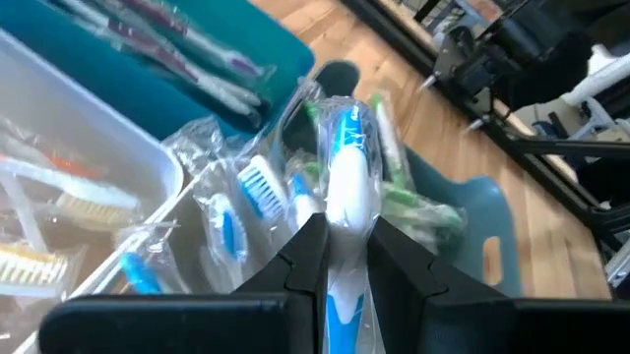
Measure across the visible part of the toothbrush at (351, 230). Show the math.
Real size ≈ 1.1 cm
Edges: (331, 230), (367, 230)
Size in pixels = 367 - 331 = 36 px
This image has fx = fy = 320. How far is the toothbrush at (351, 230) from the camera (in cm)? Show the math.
Distance = focal length × real size / size in pixels = 320 × 1.1 / 36 = 9.8 cm
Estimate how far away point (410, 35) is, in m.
0.53
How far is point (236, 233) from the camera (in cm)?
13.8
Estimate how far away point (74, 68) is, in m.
0.18
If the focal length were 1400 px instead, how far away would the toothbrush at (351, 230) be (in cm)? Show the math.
Distance = focal length × real size / size in pixels = 1400 × 1.1 / 36 = 42.8 cm
